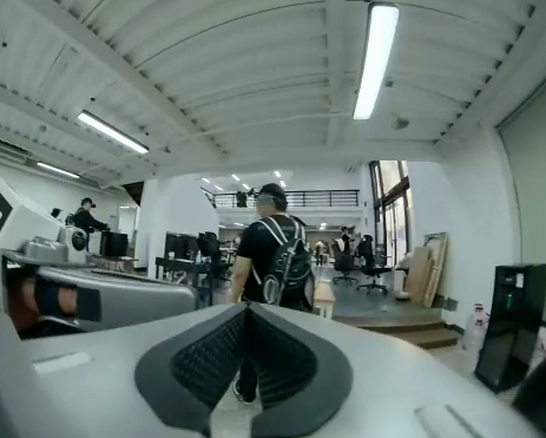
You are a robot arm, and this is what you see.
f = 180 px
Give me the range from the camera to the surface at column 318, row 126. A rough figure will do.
Approximately 241 cm.
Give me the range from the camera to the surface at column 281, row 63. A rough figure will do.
Approximately 137 cm.
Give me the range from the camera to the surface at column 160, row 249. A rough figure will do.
Approximately 347 cm.
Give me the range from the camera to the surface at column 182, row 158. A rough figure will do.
Approximately 332 cm.
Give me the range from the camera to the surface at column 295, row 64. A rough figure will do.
Approximately 139 cm.
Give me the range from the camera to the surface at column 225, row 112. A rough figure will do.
Approximately 207 cm.
